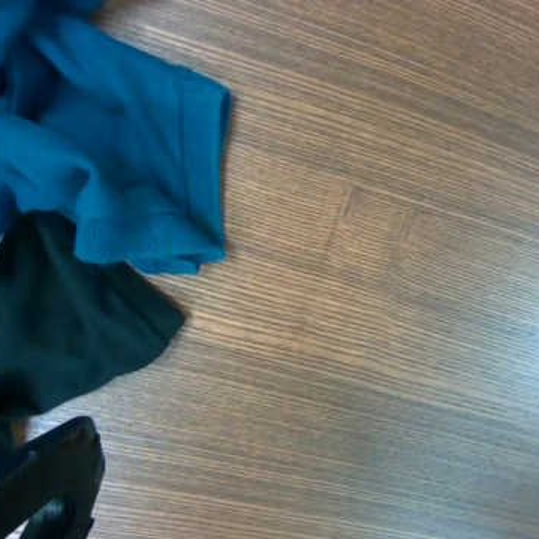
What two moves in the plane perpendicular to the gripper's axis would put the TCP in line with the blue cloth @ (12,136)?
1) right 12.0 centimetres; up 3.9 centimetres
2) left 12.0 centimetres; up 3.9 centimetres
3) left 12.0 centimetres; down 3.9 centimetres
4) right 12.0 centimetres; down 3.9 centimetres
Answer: 2)
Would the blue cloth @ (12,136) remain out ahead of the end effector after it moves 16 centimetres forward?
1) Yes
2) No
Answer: 2)
